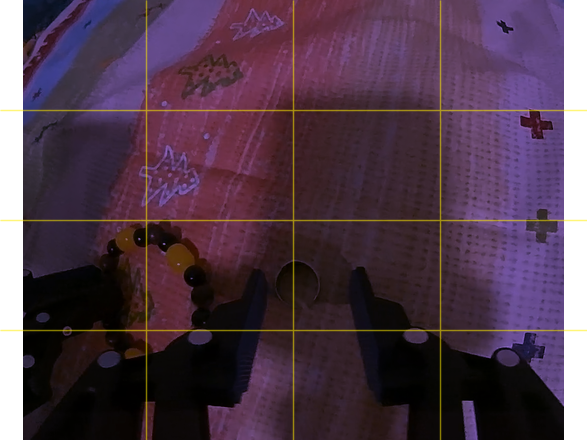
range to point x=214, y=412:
113 mm
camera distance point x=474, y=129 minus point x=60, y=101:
-83 mm
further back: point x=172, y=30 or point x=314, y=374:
Point x=172, y=30
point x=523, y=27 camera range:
154 mm
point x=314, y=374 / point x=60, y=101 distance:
302 mm
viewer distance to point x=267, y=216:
138 mm
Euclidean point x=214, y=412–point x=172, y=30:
266 mm
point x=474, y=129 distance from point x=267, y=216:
110 mm
